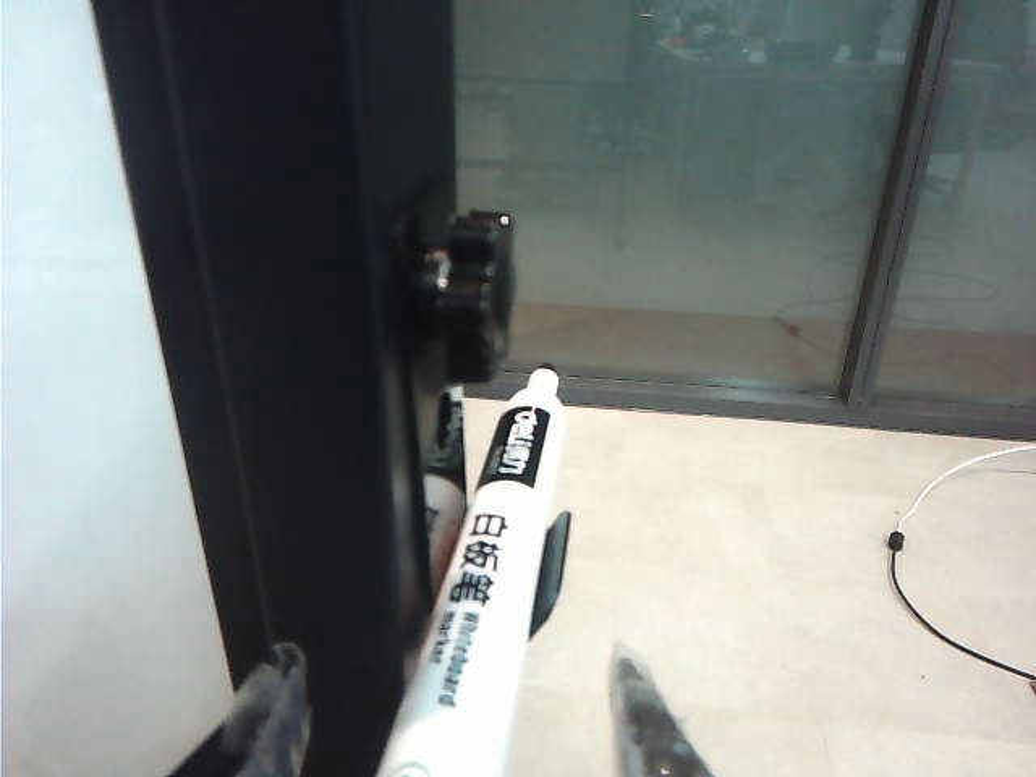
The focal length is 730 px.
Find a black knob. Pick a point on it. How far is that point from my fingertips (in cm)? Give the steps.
Where the fingertips would meet: at (458, 672), depth: about 9.6 cm
Black knob: at (476, 284), depth: about 8.7 cm
Ahead = object depth - fingertip depth = 8.7 - 9.6 = -0.9 cm
Right of the fingertips: about 0.3 cm
Down from the fingertips: about -4.9 cm
Distance = sqrt(ahead^2 + right^2 + down^2) = sqrt((-0.9)^2 + 0.3^2 + (-4.9)^2) = 5.0 cm
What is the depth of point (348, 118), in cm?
7.0
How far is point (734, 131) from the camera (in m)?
1.604
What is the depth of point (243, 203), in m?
0.075
